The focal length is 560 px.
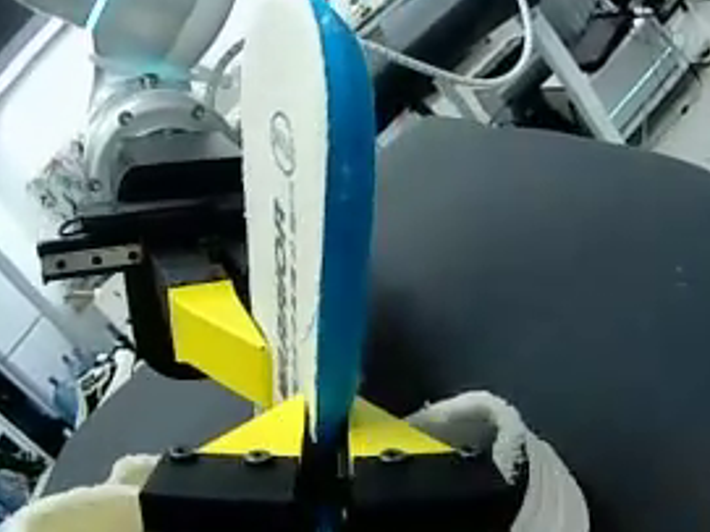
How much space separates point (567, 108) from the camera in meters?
1.630

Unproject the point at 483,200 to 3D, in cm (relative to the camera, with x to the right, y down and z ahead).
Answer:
(8.8, -4.4, 37.0)

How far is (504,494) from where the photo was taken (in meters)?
0.080

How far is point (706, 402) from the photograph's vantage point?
150mm

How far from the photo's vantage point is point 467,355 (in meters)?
0.264

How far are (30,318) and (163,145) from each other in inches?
178.62

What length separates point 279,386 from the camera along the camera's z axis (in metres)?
0.137

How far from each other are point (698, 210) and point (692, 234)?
15mm

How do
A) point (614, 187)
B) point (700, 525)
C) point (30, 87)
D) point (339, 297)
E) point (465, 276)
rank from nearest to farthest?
point (339, 297) → point (700, 525) → point (614, 187) → point (465, 276) → point (30, 87)

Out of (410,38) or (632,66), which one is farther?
(632,66)

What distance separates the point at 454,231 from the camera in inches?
14.45

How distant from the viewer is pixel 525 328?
0.810ft

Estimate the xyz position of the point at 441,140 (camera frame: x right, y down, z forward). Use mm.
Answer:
(85, -121, 526)

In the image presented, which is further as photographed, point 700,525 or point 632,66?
point 632,66

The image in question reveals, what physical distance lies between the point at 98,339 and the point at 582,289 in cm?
458.4

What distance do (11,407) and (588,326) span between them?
4085 mm

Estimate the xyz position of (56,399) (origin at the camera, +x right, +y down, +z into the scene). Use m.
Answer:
(-2.127, 1.024, 3.513)

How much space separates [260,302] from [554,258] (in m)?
0.179

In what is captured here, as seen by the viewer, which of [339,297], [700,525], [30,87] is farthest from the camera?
[30,87]

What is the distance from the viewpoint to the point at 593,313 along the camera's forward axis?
8.68 inches

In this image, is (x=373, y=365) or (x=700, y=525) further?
(x=373, y=365)

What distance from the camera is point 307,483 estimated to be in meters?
0.095

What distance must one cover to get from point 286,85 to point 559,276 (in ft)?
0.631
